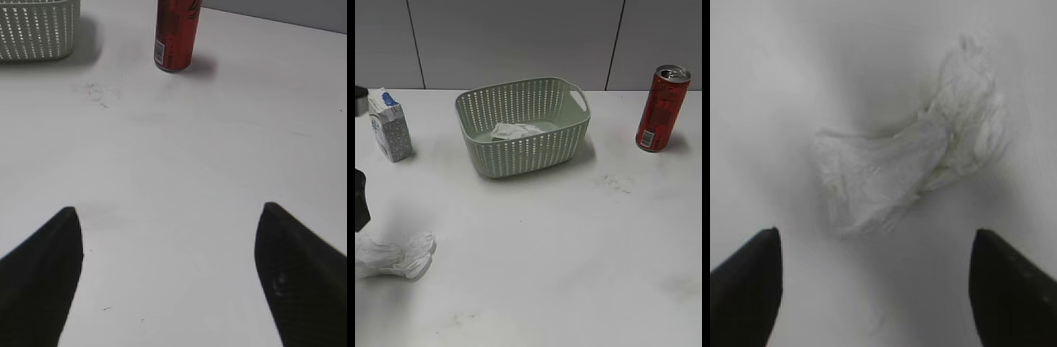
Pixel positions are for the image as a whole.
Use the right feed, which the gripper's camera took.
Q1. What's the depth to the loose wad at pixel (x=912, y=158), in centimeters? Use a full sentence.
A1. The loose wad at pixel (x=912, y=158) sits 20.3 cm from the camera.

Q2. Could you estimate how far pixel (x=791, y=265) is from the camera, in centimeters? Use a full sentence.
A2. The camera is separated from pixel (x=791, y=265) by 22.6 cm.

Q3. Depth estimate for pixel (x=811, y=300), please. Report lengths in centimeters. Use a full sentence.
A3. The range from the camera to pixel (x=811, y=300) is 23.4 cm.

